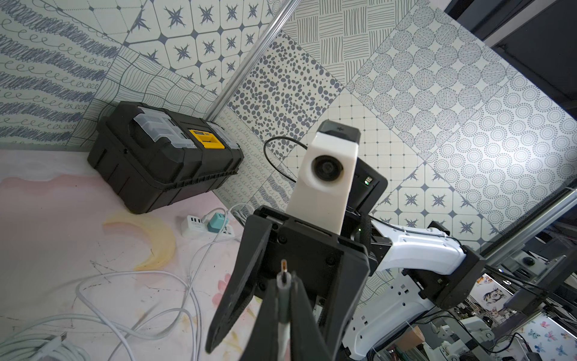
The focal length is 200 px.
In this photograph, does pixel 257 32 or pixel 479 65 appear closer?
pixel 479 65

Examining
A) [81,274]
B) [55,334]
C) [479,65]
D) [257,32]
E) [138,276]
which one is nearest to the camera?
[55,334]

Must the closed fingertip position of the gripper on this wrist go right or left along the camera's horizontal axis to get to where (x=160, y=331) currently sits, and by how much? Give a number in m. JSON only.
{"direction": "left", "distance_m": 0.217}

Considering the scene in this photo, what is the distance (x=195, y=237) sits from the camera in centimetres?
55.3

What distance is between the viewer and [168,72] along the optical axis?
56.8 centimetres

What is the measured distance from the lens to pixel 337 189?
5.79 inches

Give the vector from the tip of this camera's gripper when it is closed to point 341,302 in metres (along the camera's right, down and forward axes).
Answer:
(0.034, 0.021, 0.027)

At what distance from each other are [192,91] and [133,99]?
0.596 feet

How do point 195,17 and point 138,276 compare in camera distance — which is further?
point 195,17

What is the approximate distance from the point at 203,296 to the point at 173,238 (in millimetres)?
153

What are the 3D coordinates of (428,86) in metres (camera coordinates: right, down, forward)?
(0.448, -0.260, 0.629)

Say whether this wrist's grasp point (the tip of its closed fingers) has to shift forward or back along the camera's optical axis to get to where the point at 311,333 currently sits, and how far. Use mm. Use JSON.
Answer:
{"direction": "back", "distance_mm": 31}

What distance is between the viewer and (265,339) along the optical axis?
0.062 m

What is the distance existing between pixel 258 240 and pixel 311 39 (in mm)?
766

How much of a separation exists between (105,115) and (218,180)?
352 millimetres

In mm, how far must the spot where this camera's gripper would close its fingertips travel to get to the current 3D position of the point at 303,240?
67

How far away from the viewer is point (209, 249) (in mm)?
549

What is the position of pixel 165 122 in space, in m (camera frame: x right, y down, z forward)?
(-0.294, -0.121, 0.497)

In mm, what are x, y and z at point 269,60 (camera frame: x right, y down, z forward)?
(-59, -409, 767)

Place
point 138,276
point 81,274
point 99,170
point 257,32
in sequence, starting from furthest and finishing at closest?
point 257,32, point 99,170, point 138,276, point 81,274

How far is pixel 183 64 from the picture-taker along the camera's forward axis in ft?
1.925

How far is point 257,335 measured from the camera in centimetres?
6.4

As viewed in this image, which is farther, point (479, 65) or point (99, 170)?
point (479, 65)

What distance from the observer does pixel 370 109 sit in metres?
0.682

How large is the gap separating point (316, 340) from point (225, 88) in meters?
0.858

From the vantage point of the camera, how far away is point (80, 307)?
0.303m

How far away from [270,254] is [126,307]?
34.1cm
